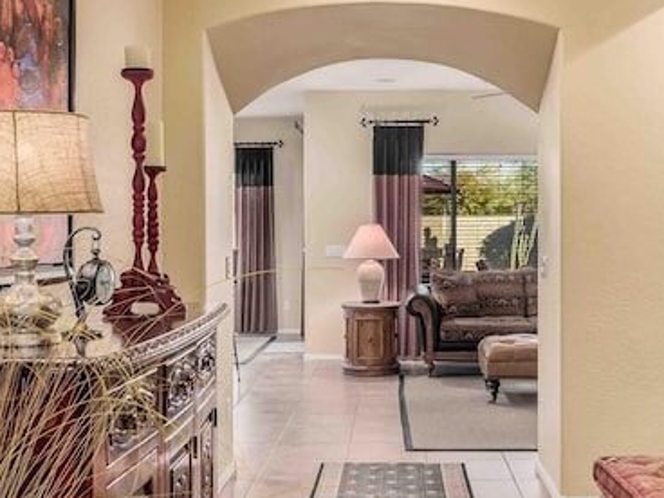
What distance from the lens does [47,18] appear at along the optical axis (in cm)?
275

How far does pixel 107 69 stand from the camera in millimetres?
3402

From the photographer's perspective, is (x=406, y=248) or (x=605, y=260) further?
(x=406, y=248)

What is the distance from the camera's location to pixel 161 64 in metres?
4.29

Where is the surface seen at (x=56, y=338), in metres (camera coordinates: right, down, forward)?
(-0.51, 0.17, 1.69)

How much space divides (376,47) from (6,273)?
9.72ft

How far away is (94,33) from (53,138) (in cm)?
168

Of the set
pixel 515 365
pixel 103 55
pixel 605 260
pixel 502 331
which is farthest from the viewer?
pixel 502 331

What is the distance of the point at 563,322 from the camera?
164 inches

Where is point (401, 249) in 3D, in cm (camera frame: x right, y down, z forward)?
(72, 1, 907)

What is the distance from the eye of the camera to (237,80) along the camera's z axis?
4.87 meters

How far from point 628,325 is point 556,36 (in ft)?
4.72

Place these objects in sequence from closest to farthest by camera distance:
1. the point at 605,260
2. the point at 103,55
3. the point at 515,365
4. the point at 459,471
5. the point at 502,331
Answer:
the point at 103,55 → the point at 605,260 → the point at 459,471 → the point at 515,365 → the point at 502,331

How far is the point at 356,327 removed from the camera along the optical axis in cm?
830

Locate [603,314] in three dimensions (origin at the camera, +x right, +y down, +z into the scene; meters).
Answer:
(1.30, 0.32, 4.16)

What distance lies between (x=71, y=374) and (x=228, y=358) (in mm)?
3110

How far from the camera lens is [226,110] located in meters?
4.84

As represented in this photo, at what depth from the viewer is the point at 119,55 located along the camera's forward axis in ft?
11.7

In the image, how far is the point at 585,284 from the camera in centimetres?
416

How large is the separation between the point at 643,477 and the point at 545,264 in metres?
2.09

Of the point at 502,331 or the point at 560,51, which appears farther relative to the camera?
the point at 502,331

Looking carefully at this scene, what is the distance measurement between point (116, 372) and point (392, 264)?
7383 millimetres

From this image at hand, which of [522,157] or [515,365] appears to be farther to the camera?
[522,157]
